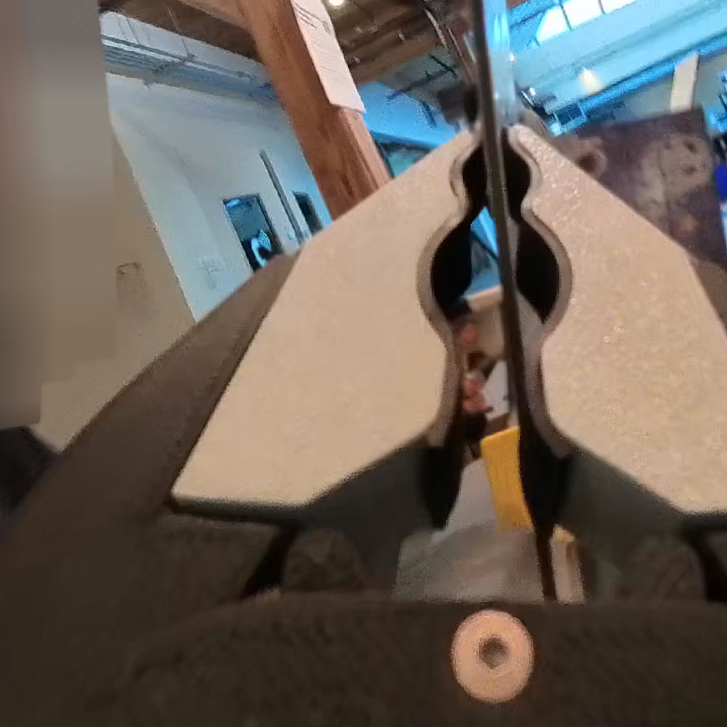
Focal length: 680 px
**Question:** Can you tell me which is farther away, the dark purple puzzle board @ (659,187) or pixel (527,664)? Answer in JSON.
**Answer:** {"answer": "dark purple puzzle board @ (659,187)"}

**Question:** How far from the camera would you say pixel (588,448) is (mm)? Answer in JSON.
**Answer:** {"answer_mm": 71}

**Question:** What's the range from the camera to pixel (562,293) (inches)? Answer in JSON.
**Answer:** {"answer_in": 3.5}

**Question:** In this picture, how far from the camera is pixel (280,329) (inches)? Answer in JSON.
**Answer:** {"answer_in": 3.5}

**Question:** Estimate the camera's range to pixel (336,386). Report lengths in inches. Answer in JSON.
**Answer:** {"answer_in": 3.2}

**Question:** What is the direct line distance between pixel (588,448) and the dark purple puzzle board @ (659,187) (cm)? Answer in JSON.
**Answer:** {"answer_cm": 58.3}

